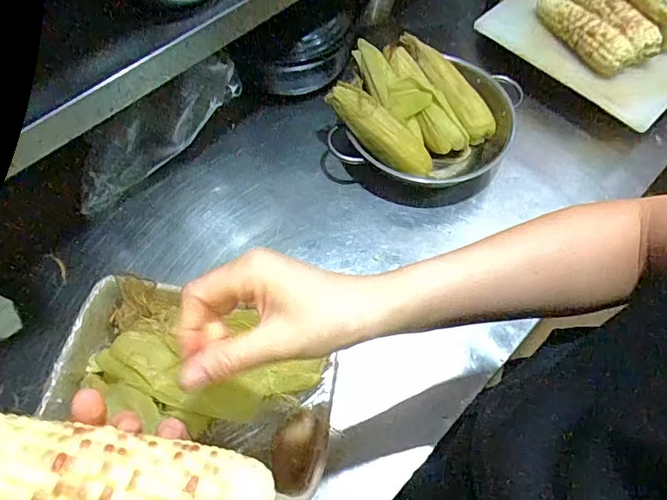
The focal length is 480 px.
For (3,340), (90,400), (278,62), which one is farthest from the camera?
(278,62)

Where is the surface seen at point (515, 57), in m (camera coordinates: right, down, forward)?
(0.321, -0.340, 0.847)

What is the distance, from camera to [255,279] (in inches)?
10.90

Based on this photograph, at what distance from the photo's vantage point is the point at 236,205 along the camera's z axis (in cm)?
76.0

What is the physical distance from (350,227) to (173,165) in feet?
0.967

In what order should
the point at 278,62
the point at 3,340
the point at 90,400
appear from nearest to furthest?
1. the point at 90,400
2. the point at 3,340
3. the point at 278,62

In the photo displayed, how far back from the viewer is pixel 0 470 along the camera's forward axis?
0.205 meters

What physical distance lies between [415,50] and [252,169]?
1.096ft

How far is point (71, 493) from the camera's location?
211mm

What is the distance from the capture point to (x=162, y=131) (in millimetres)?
728

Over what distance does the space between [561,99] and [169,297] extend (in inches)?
27.95

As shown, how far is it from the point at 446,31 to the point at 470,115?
53.1 cm

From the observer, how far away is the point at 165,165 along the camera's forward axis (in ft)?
2.463

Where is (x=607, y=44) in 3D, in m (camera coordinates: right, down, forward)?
(0.445, -0.335, 0.782)

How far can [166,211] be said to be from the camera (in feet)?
2.499

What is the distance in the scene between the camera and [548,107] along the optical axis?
82.6 centimetres

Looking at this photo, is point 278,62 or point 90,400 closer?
point 90,400

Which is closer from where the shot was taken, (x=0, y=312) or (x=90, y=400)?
(x=90, y=400)

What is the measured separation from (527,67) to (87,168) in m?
0.744

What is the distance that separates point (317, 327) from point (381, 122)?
1.656 ft

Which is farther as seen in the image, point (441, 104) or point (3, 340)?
point (441, 104)

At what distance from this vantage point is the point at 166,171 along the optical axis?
2.471ft

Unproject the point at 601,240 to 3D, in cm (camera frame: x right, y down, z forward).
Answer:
(18.2, -0.7, 32.6)
